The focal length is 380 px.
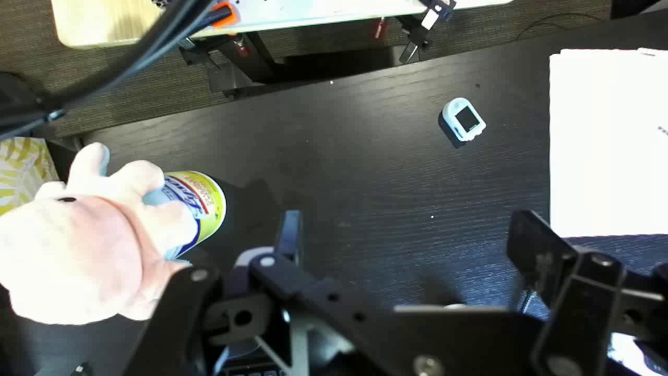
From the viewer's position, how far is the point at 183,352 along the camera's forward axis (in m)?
0.081

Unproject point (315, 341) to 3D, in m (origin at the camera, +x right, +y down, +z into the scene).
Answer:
(-0.005, 0.039, 0.098)

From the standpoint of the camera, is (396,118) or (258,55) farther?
(258,55)

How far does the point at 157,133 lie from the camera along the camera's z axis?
580 millimetres

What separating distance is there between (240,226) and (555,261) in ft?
1.706

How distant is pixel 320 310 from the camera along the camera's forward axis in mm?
88

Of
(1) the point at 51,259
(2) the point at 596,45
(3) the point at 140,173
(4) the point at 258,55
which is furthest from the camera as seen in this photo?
(4) the point at 258,55

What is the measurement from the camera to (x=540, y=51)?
0.579 m

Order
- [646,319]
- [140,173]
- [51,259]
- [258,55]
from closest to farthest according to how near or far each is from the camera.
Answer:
[646,319] < [51,259] < [140,173] < [258,55]

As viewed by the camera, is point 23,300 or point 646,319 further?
point 23,300

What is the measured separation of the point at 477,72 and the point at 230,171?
0.405 m

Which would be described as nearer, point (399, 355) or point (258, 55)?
point (399, 355)

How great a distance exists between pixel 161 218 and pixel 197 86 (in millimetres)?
1049

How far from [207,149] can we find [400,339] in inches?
21.96

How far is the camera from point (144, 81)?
1273 millimetres

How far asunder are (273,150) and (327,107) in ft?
0.346

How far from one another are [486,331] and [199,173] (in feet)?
1.752

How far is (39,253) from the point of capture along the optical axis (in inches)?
11.03

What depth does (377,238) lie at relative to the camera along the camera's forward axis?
0.603m

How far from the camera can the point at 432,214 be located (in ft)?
1.971

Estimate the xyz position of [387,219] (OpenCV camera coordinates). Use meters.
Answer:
(0.080, 0.047, 0.600)

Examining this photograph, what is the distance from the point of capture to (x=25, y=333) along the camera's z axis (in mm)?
602

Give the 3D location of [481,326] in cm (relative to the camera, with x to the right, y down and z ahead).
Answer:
(3.5, 3.3, 9.2)
